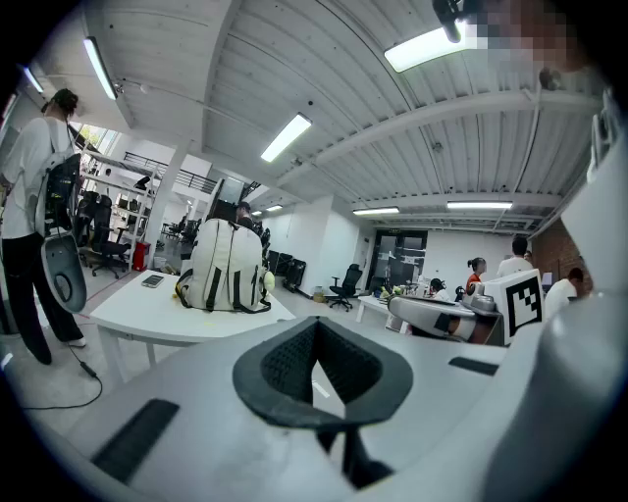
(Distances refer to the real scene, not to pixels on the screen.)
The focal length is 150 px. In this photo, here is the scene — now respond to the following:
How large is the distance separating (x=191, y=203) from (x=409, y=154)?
6747 millimetres

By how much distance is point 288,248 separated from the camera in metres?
4.621

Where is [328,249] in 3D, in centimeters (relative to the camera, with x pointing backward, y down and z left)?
(-389.5, 6.4, -35.1)

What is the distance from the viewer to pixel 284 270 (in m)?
4.243

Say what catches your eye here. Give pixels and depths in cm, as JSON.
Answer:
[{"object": "backpack", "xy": [228, 268], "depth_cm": 57.4}]

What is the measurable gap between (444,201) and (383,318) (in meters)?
2.968

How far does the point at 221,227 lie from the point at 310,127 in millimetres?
2103

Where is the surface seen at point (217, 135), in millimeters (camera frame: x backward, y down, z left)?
(-2173, -2180, 1905)

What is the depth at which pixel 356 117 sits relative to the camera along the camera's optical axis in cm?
149.0

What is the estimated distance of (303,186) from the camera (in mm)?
3817

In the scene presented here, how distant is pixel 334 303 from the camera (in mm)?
3454

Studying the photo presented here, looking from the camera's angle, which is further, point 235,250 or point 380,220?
point 380,220

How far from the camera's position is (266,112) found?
1.624 m

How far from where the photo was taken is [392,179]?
104.09 inches

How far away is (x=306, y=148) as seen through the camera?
2.354 metres

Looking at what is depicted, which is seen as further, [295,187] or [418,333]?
[295,187]

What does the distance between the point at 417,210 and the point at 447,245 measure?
1552 millimetres
